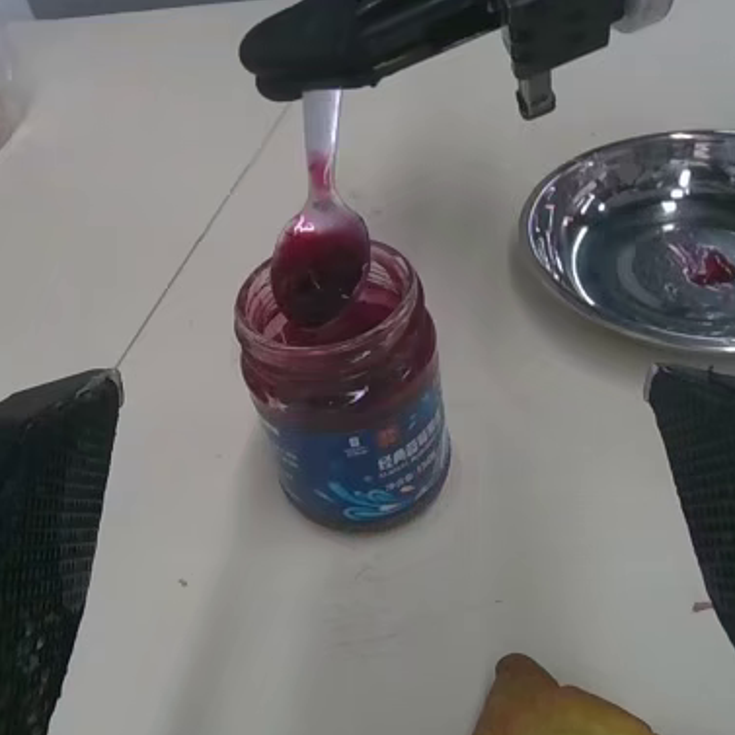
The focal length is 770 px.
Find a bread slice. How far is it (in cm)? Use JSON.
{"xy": [542, 734], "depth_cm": 17.6}
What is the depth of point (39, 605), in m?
0.073
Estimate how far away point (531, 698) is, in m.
0.183
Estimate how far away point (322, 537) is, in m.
0.263
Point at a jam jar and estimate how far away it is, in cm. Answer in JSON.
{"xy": [348, 388], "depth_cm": 21.4}
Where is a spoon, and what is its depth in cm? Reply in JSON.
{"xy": [320, 260], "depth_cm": 21.3}
